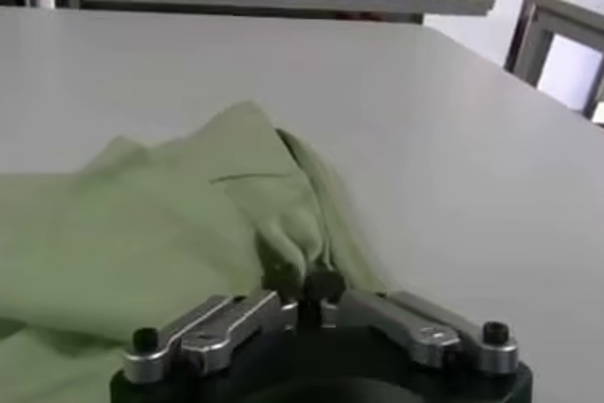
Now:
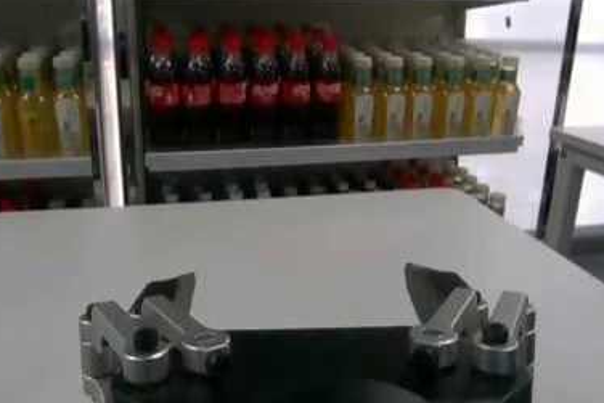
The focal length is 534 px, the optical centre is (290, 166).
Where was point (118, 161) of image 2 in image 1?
out of view
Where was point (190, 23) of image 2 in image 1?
out of view
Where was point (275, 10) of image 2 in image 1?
out of view
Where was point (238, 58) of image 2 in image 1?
out of view
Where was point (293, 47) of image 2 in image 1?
out of view
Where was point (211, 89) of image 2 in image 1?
out of view
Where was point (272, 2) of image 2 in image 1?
out of view
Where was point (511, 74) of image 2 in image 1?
out of view
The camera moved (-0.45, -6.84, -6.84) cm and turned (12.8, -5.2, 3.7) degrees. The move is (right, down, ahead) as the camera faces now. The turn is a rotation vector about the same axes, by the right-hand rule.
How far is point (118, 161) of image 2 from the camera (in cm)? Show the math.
Match in image 1: out of view, so can't triangulate
Depth by eye ≈ 97.3 cm
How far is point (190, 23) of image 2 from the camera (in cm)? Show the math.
Match in image 1: out of view, so can't triangulate
Depth by eye ≈ 136.1 cm
